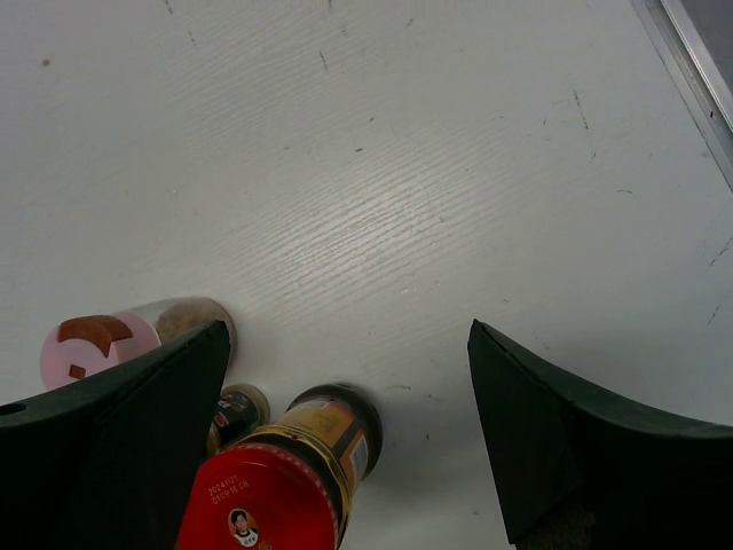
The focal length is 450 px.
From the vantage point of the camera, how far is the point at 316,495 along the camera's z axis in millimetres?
169

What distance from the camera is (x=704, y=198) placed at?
264mm

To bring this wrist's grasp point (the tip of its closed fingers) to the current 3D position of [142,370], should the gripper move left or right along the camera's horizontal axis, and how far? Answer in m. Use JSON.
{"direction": "left", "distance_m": 0.043}

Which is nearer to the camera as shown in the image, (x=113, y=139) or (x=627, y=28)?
(x=627, y=28)

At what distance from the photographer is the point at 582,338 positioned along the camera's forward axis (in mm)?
276

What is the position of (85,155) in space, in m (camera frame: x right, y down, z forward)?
(-0.218, -0.098, 0.343)

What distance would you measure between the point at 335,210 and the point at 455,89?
11.1cm

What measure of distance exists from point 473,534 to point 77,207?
371 mm

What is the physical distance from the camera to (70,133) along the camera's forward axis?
34.6 cm

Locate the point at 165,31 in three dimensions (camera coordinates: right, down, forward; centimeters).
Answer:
(-15.1, -18.7, 33.2)

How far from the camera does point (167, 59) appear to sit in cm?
33.1

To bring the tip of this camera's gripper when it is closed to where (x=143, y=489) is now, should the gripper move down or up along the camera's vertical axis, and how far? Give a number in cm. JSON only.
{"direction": "down", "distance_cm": 2.7}

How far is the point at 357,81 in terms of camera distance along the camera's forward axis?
304 mm

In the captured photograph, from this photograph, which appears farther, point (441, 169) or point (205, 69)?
point (205, 69)

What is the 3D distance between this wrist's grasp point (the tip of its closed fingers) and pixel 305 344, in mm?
166

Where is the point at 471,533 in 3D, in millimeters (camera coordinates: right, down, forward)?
(67, 163, 287)

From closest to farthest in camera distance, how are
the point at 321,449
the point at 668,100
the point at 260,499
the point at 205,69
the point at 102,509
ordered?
the point at 102,509 → the point at 260,499 → the point at 321,449 → the point at 668,100 → the point at 205,69

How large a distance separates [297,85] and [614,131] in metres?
0.210

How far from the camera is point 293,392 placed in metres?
0.311

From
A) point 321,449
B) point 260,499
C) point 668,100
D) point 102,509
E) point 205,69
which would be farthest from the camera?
point 205,69

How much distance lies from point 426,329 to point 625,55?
0.210 meters

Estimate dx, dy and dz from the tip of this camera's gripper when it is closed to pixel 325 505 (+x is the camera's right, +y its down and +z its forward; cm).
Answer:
(-0.9, 6.8, 2.0)

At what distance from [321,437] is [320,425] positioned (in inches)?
0.53

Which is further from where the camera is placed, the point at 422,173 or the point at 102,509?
the point at 422,173

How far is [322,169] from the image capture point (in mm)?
308

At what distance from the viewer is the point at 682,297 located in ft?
0.872

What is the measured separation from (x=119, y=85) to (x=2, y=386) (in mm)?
256
